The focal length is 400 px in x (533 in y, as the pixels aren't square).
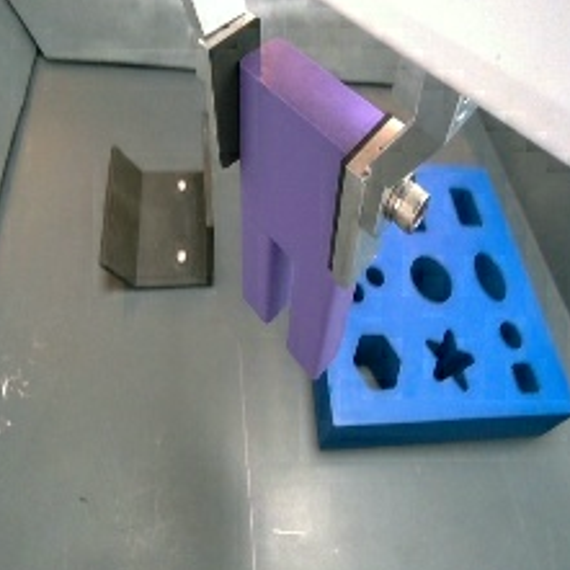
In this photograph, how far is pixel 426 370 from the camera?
0.36 m

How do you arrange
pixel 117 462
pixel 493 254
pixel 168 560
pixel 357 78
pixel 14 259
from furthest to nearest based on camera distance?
pixel 357 78, pixel 493 254, pixel 14 259, pixel 117 462, pixel 168 560

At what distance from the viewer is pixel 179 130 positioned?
19.89 inches

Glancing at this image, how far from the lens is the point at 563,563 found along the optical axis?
0.36 metres

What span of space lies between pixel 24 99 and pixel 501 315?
57.8 centimetres

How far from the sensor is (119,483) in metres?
0.33

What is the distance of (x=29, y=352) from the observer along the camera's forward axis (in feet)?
1.17

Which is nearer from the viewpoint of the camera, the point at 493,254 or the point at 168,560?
the point at 168,560

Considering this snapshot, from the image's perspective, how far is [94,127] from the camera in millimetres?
484

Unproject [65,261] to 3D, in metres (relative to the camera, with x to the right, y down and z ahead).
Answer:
(-0.224, -0.018, 0.400)

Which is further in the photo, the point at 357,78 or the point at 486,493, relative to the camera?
the point at 357,78

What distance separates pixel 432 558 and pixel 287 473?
0.429ft

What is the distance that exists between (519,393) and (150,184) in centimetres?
40.4

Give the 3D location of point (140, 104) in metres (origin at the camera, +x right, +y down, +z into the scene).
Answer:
(-0.188, -0.177, 0.514)

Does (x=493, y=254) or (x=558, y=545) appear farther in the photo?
(x=493, y=254)

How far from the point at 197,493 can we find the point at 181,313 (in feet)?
0.43

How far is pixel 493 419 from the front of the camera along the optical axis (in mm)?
355

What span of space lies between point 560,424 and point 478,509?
0.13 meters

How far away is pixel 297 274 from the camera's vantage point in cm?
16.1

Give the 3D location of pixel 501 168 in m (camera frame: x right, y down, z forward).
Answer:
(0.305, -0.123, 0.572)

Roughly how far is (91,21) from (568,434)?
66.6 cm

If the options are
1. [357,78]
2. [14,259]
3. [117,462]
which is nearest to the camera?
[117,462]

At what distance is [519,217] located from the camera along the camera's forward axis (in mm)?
536
